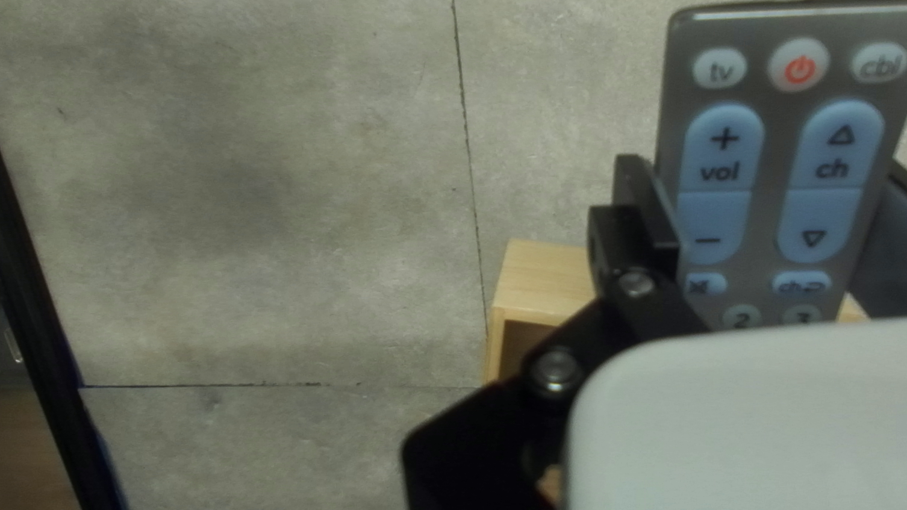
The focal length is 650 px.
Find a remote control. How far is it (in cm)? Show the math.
Location: (790, 73)
Opposite edges: (656, 149), (887, 170)
Span in pixels = √((887 − 656)² + (170 − 149)²) = 232 px
Real span ≈ 4.7 cm
Depth = focal length × real span / span in pixels = 650 × 4.7 / 232 = 13.2 cm
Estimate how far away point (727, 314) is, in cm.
15.5
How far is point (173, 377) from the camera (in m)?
0.48
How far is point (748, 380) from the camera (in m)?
0.08
